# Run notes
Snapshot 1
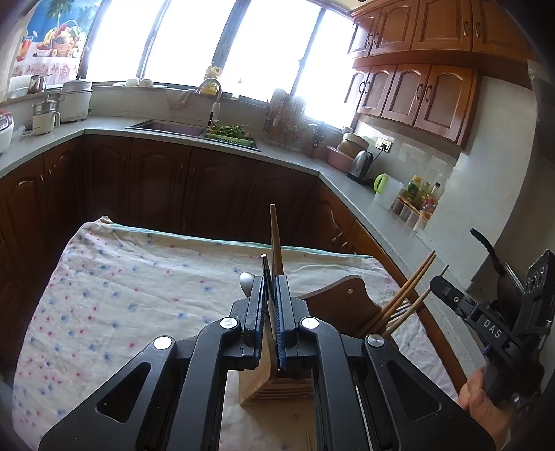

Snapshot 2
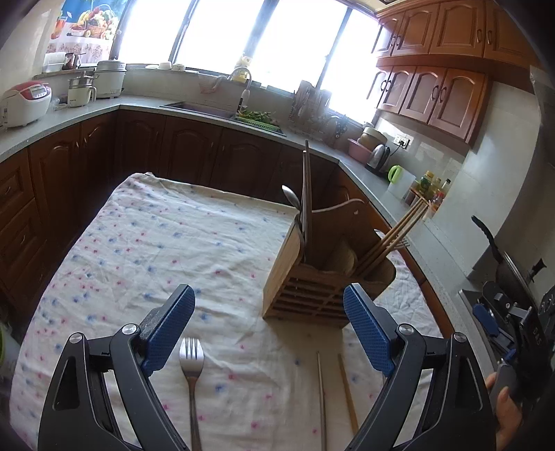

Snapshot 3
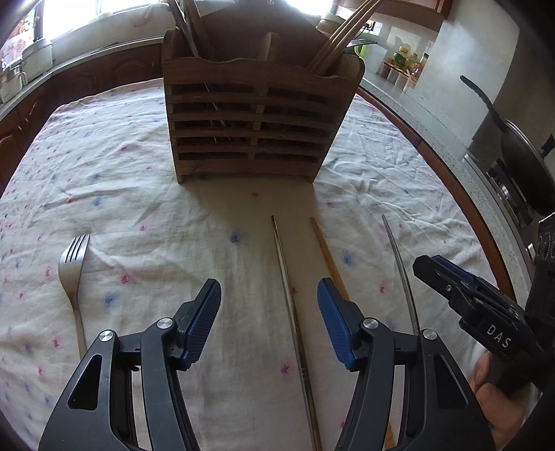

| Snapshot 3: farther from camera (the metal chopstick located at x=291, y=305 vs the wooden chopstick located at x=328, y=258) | The wooden chopstick |
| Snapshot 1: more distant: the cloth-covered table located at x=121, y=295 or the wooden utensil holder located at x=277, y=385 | The cloth-covered table |
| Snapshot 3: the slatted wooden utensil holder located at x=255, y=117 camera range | 14.8 cm |
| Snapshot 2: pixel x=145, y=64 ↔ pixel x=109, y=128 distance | 93.8 cm |
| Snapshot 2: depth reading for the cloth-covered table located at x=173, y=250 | 32.6 cm |
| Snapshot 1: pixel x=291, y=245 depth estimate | 135.5 cm |
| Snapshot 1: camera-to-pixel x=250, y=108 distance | 139.1 cm |
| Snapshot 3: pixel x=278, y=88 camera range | 12.9 cm |
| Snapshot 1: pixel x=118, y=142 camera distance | 88.3 cm |
